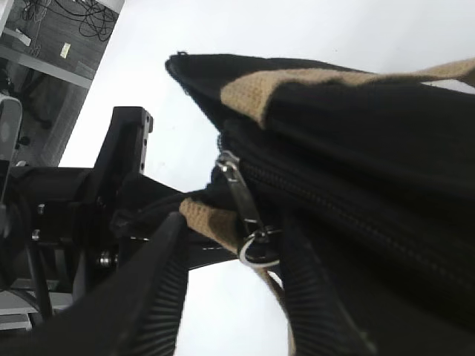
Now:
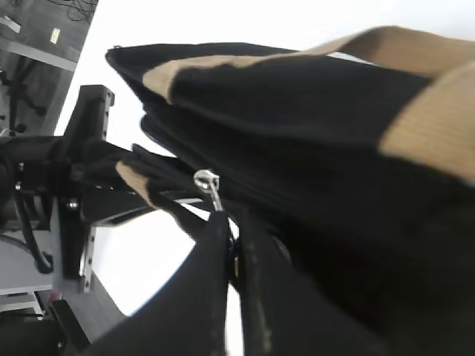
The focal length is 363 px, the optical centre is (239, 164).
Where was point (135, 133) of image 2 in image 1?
[158, 162]
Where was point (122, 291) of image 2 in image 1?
hidden
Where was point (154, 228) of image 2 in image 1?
hidden
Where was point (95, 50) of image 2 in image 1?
[115, 66]
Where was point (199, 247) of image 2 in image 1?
on the gripper
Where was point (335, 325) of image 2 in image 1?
on the gripper
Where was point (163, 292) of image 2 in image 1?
on the gripper
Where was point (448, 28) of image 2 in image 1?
out of view
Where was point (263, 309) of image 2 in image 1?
on the gripper
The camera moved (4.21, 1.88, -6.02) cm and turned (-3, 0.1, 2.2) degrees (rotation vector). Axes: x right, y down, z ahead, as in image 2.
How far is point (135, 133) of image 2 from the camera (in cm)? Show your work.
In image 1: (158, 162)
Lens distortion: small
Corrected for the turn = (158, 162) rotated by (3, -0.1, -2.2) degrees = (157, 146)
Parallax in x = 157 - 135 = 22 px
Pixels from centre = 157 - 239 = -82 px
Depth = (focal length * move right - pixels from centre * move ahead) / parallax = (363 * 4.21 - (-82) * (-6.02)) / 22 = (1528.23 - 493.64) / 22 = 1034.59 / 22 = 47.0 cm
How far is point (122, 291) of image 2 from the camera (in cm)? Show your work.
In image 1: hidden, so can't triangulate
Depth by eye: about 46.0 cm
